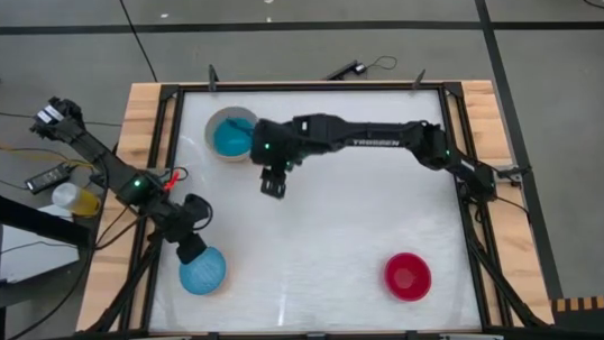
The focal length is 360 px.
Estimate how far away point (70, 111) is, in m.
0.749
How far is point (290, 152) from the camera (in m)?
0.770
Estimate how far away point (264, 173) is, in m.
0.831
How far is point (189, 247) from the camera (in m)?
0.781
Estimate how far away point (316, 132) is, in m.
0.698
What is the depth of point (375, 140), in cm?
70.2
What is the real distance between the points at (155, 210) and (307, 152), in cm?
32.7
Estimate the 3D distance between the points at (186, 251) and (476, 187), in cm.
70.9
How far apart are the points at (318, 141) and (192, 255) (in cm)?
37.6
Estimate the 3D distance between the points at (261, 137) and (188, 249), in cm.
30.2
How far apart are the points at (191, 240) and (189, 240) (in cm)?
0.6
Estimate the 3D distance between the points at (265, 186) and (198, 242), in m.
0.191
